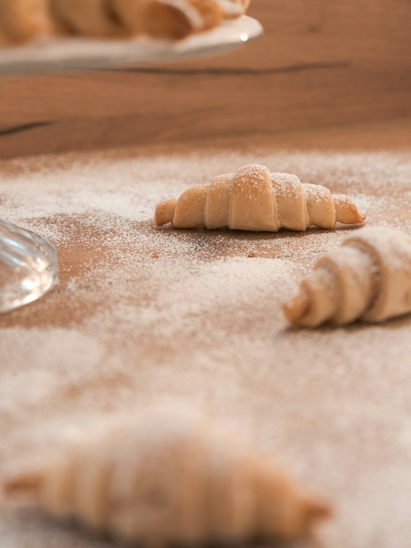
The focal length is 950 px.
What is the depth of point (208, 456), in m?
0.260
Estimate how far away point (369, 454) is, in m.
0.306
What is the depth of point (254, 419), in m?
0.325
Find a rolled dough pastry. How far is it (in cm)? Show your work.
Location: (174, 485)
Endpoints: (10, 481), (328, 507)
Size in pixels = √((328 − 10)² + (507 − 481)²) = 319 px
Real size ≈ 8.7 cm
Distance = focal length × real size ÷ size in pixels = 950 × 8.7 ÷ 319 = 25.9 cm
